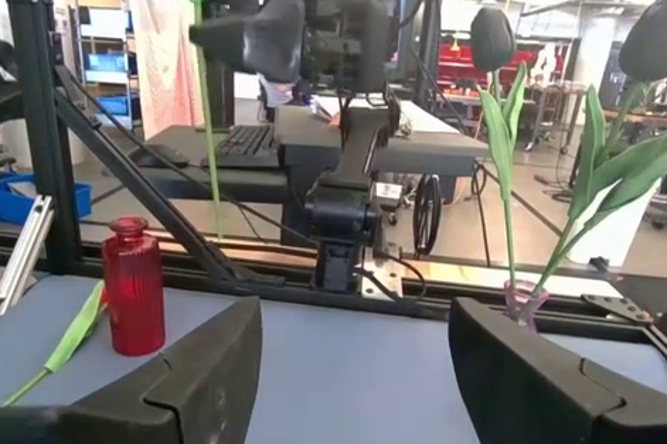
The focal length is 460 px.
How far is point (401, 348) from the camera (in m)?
0.504
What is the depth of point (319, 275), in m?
0.583
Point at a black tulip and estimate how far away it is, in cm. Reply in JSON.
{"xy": [659, 45], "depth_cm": 25.4}
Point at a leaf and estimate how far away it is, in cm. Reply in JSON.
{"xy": [594, 133], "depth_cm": 31.2}
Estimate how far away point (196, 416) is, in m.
0.064
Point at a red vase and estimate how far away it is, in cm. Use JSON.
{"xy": [130, 252], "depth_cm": 42.0}
